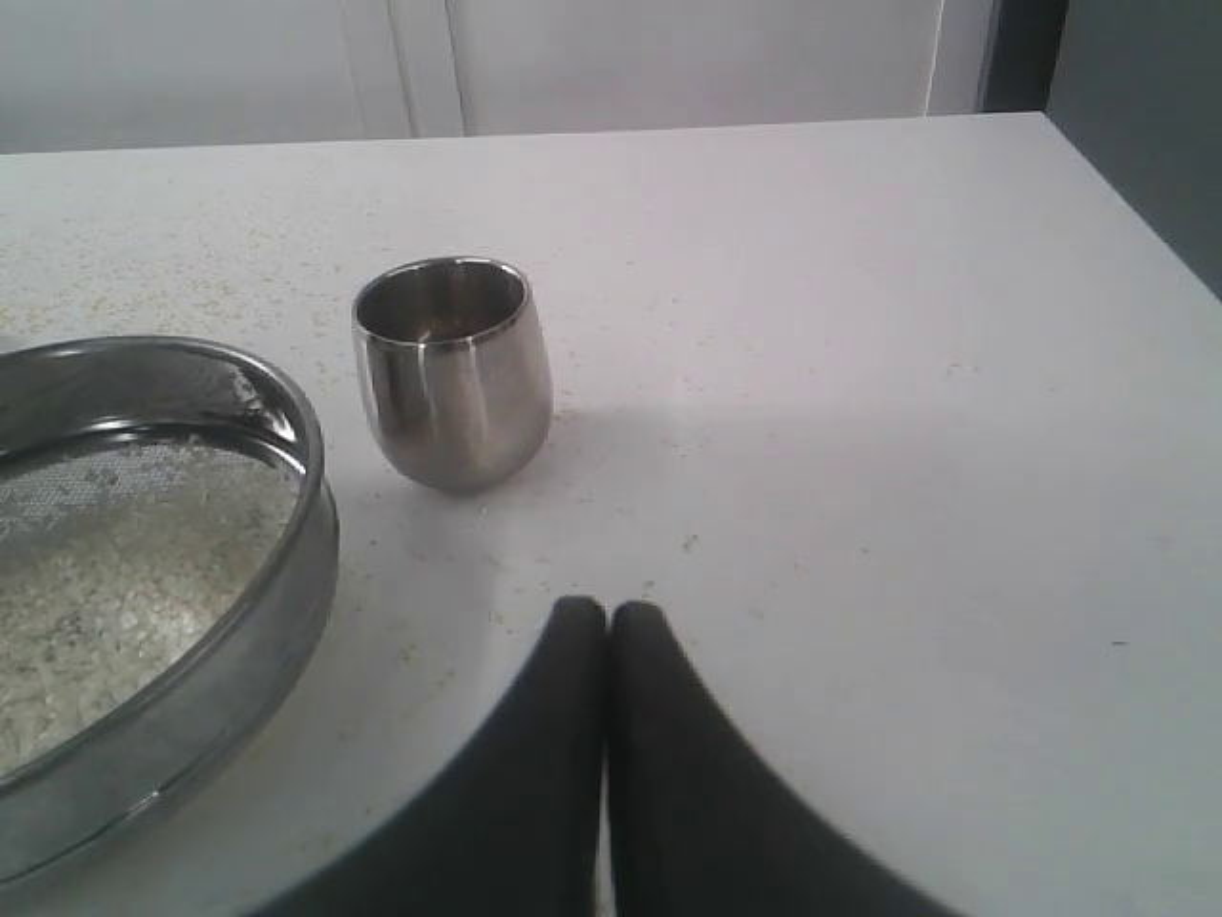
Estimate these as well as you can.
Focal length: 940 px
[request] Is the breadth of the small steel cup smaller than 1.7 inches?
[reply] No
